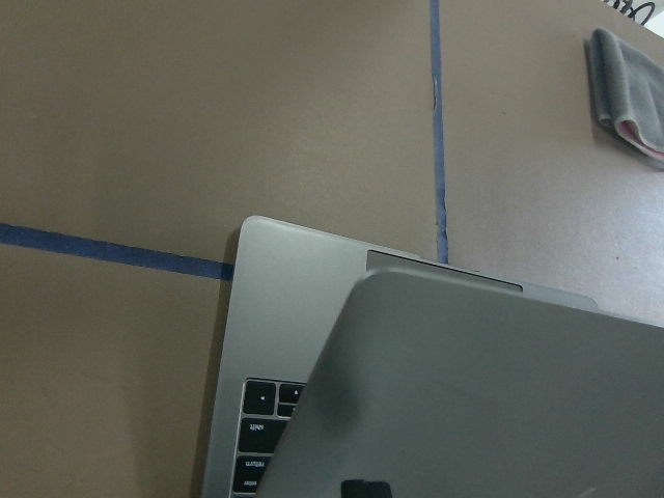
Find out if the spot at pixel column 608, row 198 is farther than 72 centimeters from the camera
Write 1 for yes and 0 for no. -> 0
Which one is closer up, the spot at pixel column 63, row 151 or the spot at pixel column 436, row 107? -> spot at pixel column 63, row 151
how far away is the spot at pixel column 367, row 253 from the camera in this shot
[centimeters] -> 31.6
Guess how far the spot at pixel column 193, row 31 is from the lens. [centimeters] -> 31.3
